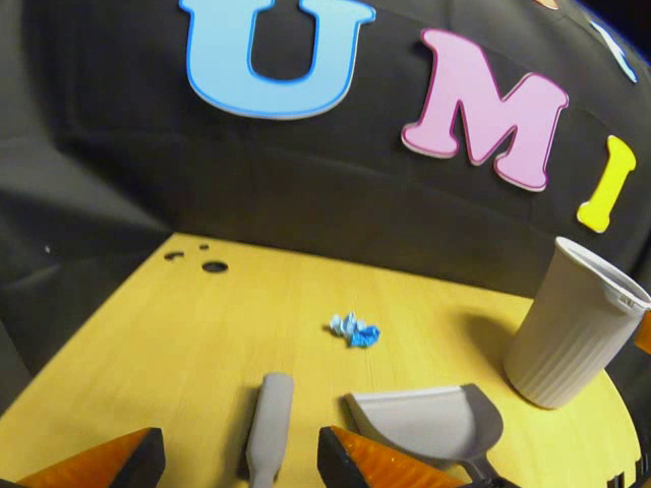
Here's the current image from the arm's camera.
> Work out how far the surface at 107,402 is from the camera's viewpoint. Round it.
26 centimeters
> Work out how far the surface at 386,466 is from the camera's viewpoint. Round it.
11 centimeters
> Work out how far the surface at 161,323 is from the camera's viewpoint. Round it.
42 centimeters
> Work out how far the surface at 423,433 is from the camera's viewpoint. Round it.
33 centimeters
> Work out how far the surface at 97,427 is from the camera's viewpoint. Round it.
22 centimeters
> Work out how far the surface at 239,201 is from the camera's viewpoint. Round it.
65 centimeters
